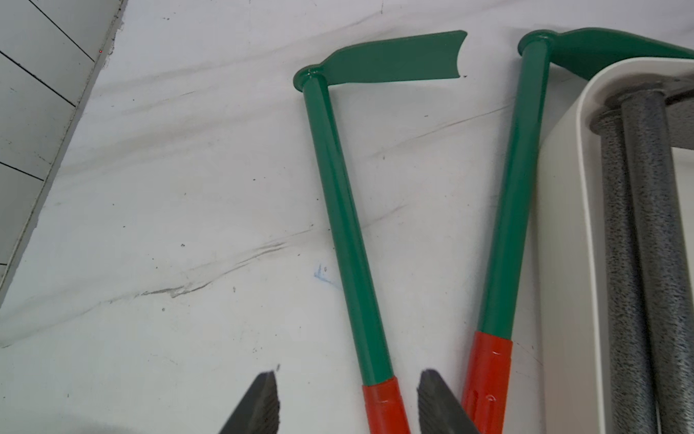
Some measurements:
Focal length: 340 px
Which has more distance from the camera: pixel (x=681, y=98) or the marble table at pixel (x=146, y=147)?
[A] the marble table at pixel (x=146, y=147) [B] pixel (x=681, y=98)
[A]
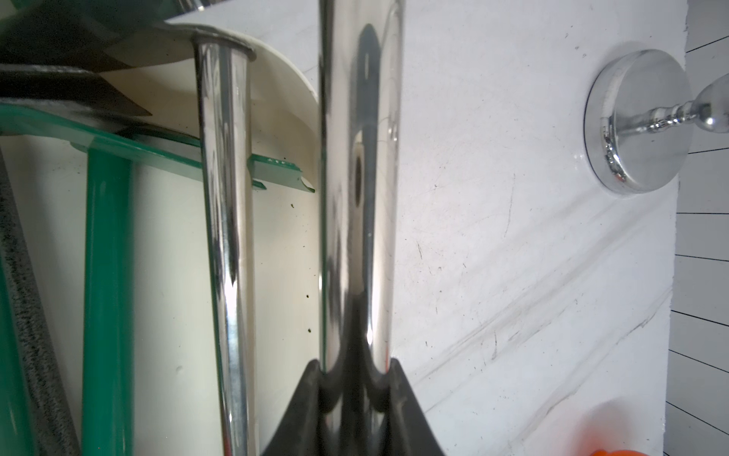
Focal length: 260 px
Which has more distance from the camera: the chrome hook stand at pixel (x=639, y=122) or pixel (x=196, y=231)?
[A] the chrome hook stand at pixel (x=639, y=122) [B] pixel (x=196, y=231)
[A]
